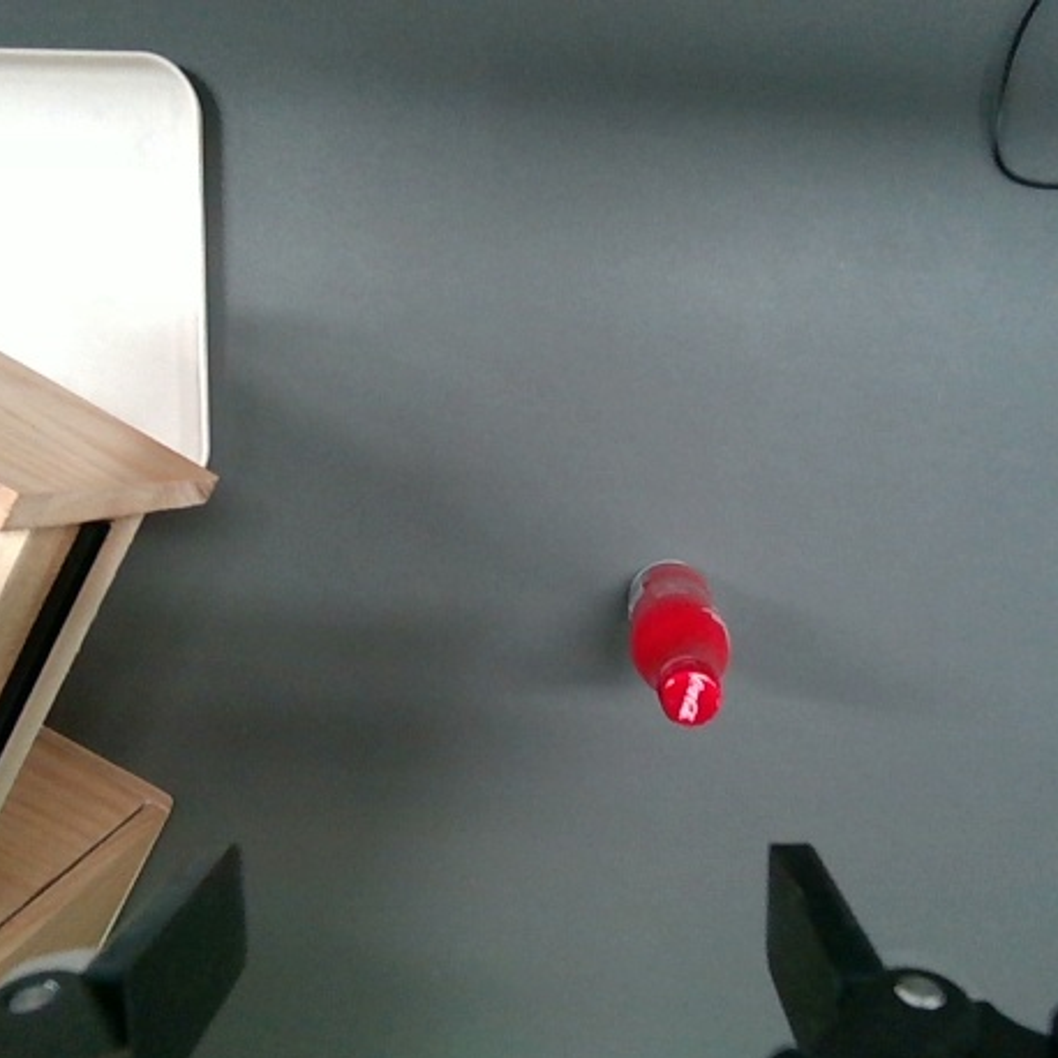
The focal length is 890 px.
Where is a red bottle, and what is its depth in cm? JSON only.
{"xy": [682, 641], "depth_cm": 44.1}
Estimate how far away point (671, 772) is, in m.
0.61
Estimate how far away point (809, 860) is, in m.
0.13
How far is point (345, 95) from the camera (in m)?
0.54
